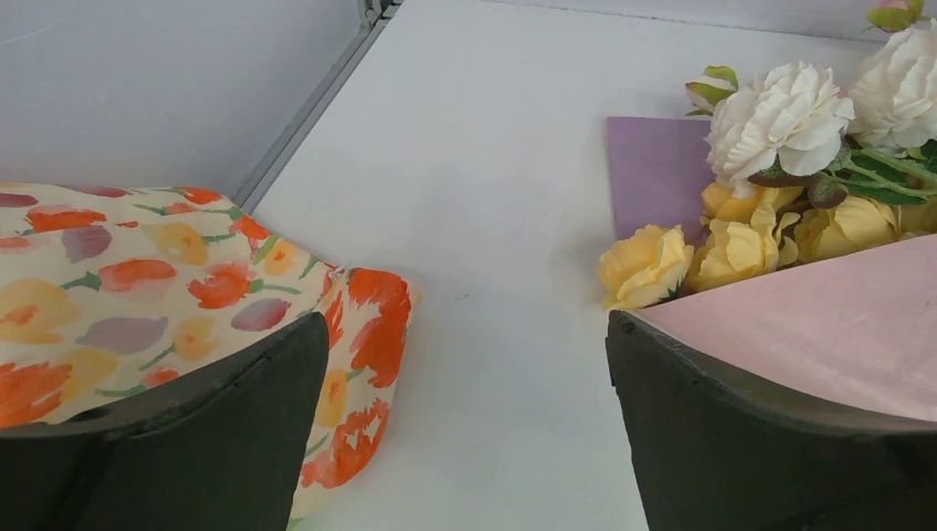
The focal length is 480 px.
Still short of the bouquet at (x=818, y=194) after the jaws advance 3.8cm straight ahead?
yes
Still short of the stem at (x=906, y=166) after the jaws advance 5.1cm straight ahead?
yes
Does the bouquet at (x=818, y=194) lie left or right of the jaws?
right
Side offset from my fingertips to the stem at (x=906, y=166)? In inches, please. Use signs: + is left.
-8.6
